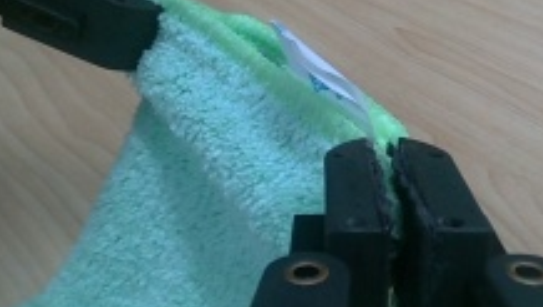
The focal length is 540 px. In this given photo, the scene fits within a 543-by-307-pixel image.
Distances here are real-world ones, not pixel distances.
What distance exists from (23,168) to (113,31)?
0.15m

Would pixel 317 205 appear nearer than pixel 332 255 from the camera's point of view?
No

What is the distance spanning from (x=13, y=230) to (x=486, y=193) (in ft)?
0.66

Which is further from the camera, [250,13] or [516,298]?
[250,13]

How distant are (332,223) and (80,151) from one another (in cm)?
22.1

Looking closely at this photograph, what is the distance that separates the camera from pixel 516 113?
0.23 metres

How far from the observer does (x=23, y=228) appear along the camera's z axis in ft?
0.80

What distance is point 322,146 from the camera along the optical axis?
0.10m

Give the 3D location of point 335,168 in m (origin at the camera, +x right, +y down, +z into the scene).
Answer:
(0.011, 0.003, 0.091)

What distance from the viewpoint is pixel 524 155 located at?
217 millimetres

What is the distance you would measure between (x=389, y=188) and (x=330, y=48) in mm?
212

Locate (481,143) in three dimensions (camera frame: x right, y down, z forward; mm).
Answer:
(92, -4, 226)

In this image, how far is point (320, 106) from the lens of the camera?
107 millimetres

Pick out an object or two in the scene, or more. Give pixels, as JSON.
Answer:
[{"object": "white tag", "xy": [317, 66]}]

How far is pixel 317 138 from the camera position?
10.3 centimetres

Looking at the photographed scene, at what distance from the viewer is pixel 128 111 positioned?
0.950 ft

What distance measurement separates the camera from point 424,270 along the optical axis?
0.08 metres
